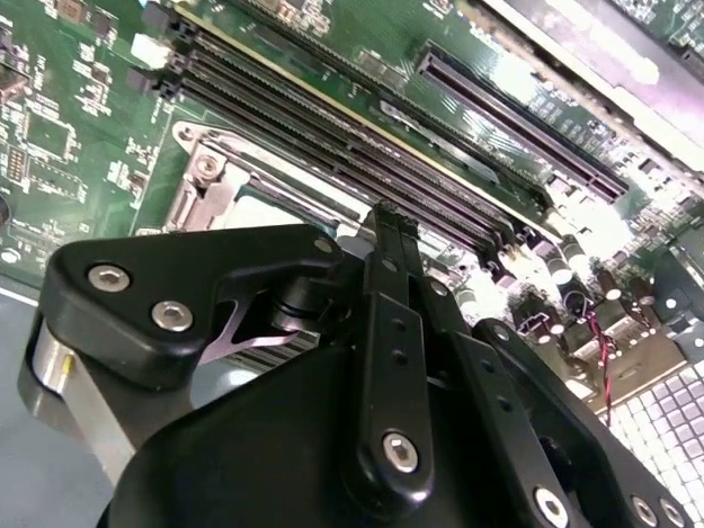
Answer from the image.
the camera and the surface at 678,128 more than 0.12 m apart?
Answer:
No
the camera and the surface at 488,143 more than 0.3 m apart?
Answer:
No
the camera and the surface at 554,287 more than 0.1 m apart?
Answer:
Yes
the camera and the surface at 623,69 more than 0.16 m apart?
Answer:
No
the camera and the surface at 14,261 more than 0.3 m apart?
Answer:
No
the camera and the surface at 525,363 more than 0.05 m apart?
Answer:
Yes
